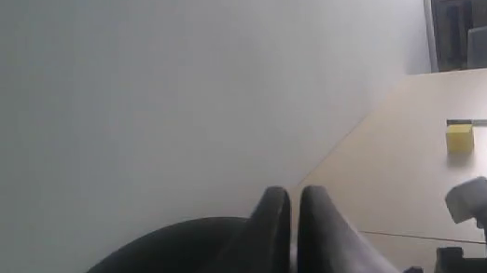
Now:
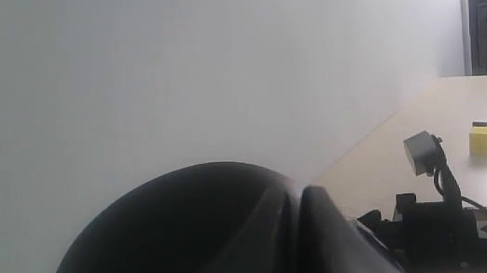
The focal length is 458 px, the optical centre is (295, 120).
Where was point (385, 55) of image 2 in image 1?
[355, 57]
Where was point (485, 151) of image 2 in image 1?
[462, 150]
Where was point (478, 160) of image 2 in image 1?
[455, 160]
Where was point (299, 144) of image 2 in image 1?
[275, 158]
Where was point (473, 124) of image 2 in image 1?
[447, 122]
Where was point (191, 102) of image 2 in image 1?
[158, 124]
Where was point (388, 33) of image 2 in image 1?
[356, 34]
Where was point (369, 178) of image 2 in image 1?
[350, 187]
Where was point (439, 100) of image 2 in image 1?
[410, 99]
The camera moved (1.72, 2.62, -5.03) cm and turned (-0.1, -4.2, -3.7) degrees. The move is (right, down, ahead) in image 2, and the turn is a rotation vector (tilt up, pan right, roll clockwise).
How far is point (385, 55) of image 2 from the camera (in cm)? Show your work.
Match in image 1: (355, 57)
Lens distortion: small
Without the rotation = (355, 57) rotated by (0.1, 4.2, 3.7) degrees = (394, 61)
Disparity in x = 394 − 385 = 9 px, too small to triangulate
Depth ≈ 149.0 cm
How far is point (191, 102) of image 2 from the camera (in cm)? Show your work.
Match in image 1: (158, 124)
Lens distortion: small
Without the rotation = (158, 124) rotated by (0.1, 4.2, 3.7) degrees = (194, 116)
Disparity in y = 116 − 102 = 14 px
Pixels from centre = 116 − 120 = -4 px
Depth = (focal length × move down − pixels from centre × move ahead) ÷ disparity = (458 × 2.62 − (-4) × (-5.03)) ÷ 14 = (1199.96 − 20.12) ÷ 14 = 1179.84 ÷ 14 = 84.3 cm
